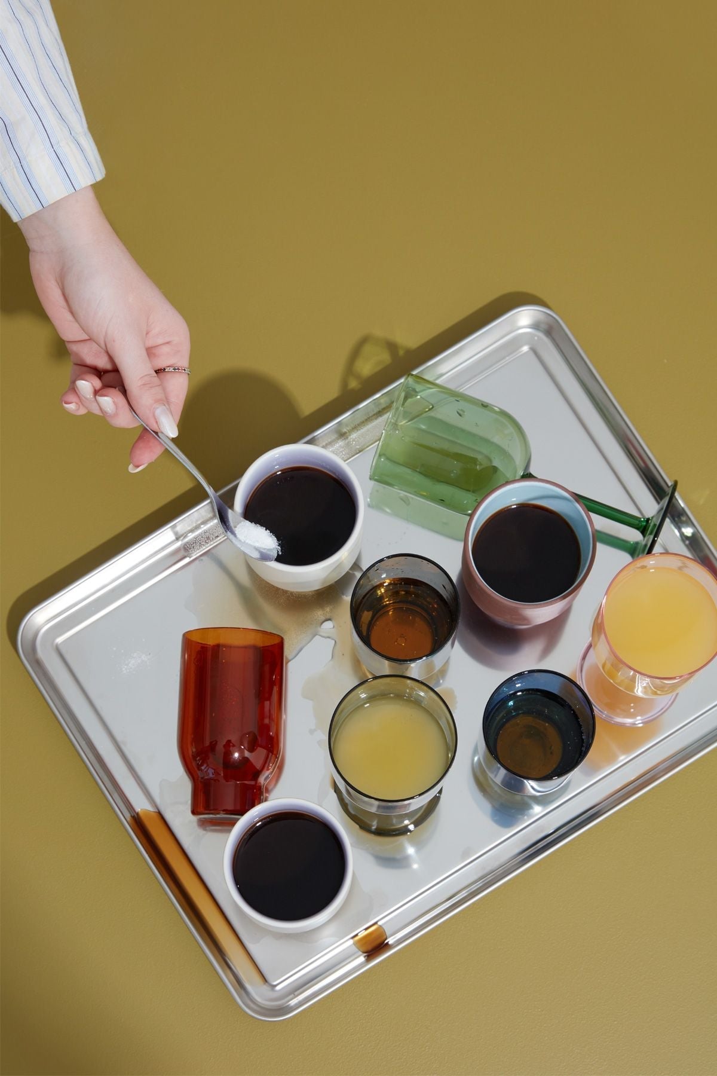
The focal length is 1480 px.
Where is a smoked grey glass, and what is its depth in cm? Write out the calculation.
Location: (440, 625)
Edges: (403, 675), (408, 553)
Apparent span = √((408 - 403)² + (675 - 553)²) = 122 px
Physical span ≈ 7.9 cm
Depth = focal length × physical span / apparent span = 1480 × 7.9 / 122 = 95.8 cm
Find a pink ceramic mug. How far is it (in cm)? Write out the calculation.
Location: (544, 500)
Edges: (504, 623), (549, 482)
Apparent span = √((549 - 504)² + (623 - 482)²) = 148 px
Physical span ≈ 9.4 cm
Depth = focal length × physical span / apparent span = 1480 × 9.4 / 148 = 94.0 cm
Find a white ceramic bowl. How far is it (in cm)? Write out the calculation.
Location: (330, 563)
Edges: (291, 445), (317, 590)
Apparent span = √((317 - 291)² + (590 - 445)²) = 147 px
Physical span ≈ 9.4 cm
Depth = focal length × physical span / apparent span = 1480 × 9.4 / 147 = 94.6 cm
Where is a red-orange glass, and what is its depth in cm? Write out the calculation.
Location: (231, 715)
Edges: (227, 812), (233, 627)
Apparent span = √((233 - 227)² + (812 - 627)²) = 185 px
Physical span ≈ 12.1 cm
Depth = focal length × physical span / apparent span = 1480 × 12.1 / 185 = 96.8 cm
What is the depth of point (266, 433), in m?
1.067
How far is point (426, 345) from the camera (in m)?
1.084
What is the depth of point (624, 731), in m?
0.990
